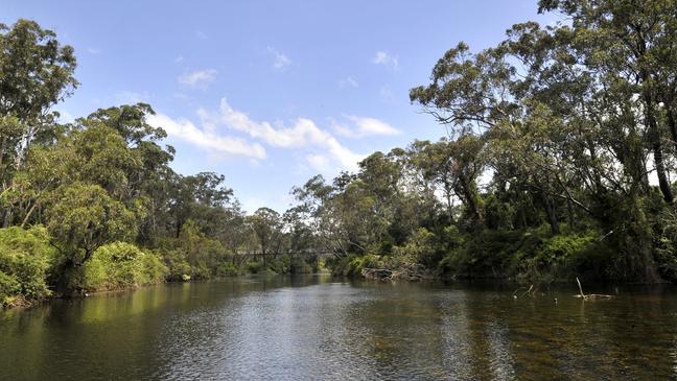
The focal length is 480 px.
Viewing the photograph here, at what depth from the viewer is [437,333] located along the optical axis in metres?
16.1

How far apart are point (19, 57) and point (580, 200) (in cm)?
4332

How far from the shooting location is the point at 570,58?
32864 mm

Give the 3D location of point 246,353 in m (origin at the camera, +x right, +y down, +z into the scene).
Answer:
(-2.69, 4.74, 14.02)

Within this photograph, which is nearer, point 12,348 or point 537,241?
point 12,348

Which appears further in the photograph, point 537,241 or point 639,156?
point 537,241

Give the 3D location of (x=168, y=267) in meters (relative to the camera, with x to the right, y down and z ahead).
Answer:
(-20.96, 9.55, 59.51)

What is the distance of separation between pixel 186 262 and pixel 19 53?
3676cm

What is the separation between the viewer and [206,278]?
7133 centimetres

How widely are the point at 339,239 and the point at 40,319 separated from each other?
59342mm

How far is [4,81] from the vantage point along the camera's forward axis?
34.9 m

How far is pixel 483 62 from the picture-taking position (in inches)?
1540

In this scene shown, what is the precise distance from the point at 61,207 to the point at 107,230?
10.2 ft

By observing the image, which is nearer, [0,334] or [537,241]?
[0,334]

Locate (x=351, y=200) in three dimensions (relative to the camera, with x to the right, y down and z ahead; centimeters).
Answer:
(204, 163, 7500)

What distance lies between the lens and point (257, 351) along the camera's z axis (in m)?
14.3

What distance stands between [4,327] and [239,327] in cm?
869

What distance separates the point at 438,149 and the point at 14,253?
38.0 metres

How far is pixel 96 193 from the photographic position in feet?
99.9

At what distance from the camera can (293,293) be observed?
3851 cm

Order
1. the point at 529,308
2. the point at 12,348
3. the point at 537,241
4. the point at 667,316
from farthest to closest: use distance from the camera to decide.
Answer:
the point at 537,241 > the point at 529,308 > the point at 667,316 > the point at 12,348

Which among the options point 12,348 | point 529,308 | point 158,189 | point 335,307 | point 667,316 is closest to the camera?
point 12,348

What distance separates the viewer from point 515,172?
1410 inches
